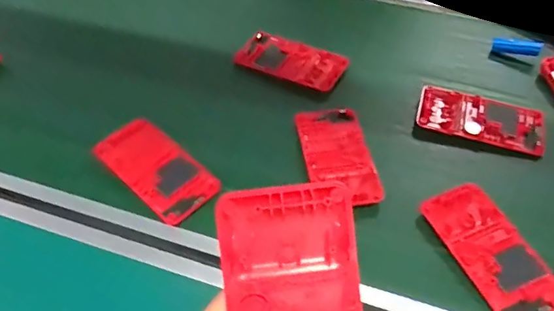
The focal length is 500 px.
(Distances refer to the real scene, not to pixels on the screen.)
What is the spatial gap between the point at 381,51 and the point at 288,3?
281 mm

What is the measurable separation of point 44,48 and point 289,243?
23.36 inches

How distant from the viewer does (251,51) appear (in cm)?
58.4

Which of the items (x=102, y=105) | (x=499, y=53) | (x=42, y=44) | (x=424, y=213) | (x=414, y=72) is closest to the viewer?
(x=424, y=213)

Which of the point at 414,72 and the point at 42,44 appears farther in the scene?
the point at 414,72

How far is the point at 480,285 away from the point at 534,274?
0.04 m

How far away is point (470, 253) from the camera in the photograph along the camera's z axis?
40.4 cm

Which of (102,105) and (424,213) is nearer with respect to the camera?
(424,213)

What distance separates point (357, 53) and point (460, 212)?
55.4cm

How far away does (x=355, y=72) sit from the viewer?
94.0 cm

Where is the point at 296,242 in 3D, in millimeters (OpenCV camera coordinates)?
(9, 41, 236)

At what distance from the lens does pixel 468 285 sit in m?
0.39

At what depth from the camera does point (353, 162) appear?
0.47 metres

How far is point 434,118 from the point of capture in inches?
20.15

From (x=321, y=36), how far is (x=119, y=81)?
390mm

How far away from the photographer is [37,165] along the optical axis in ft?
2.42

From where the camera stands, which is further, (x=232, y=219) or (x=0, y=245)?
(x=0, y=245)

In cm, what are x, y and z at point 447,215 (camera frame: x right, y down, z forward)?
(14.6, 5.1, 43.0)

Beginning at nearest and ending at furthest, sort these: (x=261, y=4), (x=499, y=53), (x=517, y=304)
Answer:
(x=517, y=304)
(x=499, y=53)
(x=261, y=4)

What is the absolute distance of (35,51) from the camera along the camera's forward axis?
0.68m

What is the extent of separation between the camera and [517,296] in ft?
1.26

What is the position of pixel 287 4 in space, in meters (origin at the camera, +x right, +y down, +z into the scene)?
(0.023, -0.329, 1.091)

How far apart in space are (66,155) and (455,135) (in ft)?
1.90
